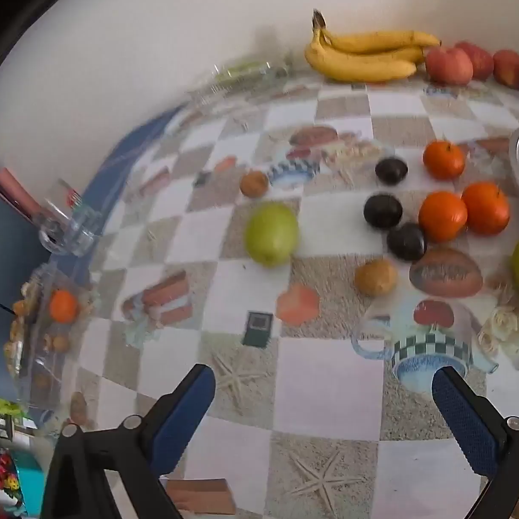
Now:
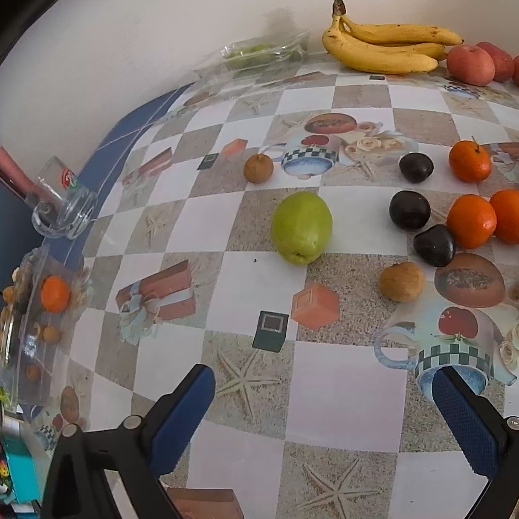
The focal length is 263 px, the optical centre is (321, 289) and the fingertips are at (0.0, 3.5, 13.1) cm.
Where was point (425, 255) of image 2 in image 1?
[397, 252]
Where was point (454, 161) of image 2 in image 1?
[428, 161]
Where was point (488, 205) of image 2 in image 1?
[459, 200]
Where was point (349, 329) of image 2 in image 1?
[327, 324]
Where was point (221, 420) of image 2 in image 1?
[215, 413]
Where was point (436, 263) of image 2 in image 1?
[408, 258]
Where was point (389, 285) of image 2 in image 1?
[362, 281]
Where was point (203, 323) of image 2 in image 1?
[199, 325]
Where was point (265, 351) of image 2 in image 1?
[253, 347]
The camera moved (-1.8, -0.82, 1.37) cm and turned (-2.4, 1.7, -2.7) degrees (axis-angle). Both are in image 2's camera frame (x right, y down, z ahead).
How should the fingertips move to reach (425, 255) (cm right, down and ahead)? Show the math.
In image 1: (397, 252)
Lens distortion: too large to triangulate
Estimated depth ≈ 15.1 cm
Right of the camera ≈ 6.3 cm
Down from the camera ≈ -2.1 cm
From the fingertips = (right, down, depth) − fingertips = (6.3, -2.1, 15.1) − (0.0, 3.5, 13.1) = (6.3, -5.6, 2.0) cm
Would the fingertips close on that exact spot? no
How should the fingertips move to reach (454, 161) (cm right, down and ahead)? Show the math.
In image 1: (428, 161)
Lens distortion: too large to triangulate
Estimated depth ≈ 17.2 cm
Right of the camera ≈ 10.7 cm
Down from the camera ≈ -10.2 cm
From the fingertips = (right, down, depth) − fingertips = (10.7, -10.2, 17.2) − (0.0, 3.5, 13.1) = (10.7, -13.7, 4.1) cm
Would the fingertips close on that exact spot? no
